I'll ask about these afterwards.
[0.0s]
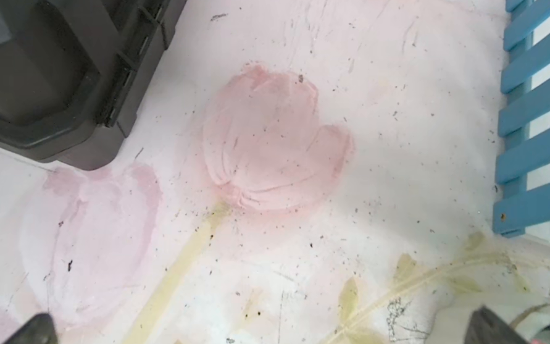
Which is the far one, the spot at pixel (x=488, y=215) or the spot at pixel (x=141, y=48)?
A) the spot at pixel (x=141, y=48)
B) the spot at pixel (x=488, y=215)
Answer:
B
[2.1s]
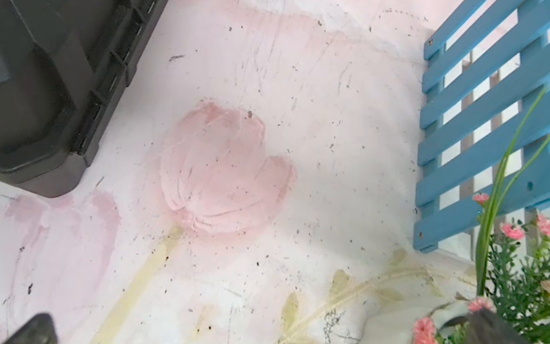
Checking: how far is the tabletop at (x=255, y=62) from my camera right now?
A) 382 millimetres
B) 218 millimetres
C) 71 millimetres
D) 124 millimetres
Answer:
A
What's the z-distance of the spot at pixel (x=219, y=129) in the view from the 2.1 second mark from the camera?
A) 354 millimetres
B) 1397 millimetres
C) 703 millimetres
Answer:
A
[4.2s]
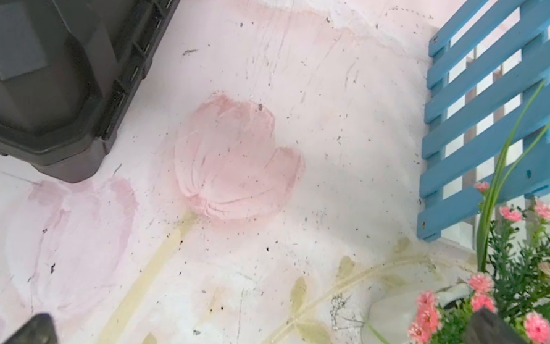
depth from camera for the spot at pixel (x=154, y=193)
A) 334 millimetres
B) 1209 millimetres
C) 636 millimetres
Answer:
A
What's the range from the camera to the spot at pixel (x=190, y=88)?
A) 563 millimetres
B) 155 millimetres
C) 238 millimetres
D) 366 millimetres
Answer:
D
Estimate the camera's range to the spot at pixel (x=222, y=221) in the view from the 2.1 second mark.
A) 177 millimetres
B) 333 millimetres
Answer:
B
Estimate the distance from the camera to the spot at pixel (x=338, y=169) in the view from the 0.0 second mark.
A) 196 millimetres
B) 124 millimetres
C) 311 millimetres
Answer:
C
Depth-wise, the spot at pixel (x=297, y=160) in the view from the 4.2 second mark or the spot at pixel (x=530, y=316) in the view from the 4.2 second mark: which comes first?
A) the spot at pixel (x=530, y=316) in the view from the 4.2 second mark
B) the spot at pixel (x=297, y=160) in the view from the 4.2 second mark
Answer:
A
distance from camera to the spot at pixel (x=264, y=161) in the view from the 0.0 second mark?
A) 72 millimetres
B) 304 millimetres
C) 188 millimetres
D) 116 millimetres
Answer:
B
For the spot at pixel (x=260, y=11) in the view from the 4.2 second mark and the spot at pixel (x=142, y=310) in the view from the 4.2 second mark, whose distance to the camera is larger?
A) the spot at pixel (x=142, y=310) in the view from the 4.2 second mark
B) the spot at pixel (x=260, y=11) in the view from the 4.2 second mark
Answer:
B
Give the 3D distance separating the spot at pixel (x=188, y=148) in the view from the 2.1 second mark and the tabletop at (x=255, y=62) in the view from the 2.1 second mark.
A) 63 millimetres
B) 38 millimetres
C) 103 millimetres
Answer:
C
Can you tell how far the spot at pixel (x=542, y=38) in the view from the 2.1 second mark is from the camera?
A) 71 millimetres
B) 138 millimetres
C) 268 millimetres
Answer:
C
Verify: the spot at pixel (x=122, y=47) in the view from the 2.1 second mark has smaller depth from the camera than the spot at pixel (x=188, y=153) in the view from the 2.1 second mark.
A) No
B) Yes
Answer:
B
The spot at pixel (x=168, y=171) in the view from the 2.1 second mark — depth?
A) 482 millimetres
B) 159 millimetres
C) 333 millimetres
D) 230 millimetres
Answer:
C
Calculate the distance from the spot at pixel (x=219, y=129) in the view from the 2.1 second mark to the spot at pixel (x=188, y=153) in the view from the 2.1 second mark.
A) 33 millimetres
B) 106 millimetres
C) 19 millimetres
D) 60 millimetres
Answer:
A
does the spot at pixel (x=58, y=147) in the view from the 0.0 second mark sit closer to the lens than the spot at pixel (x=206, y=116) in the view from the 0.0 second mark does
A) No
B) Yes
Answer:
B
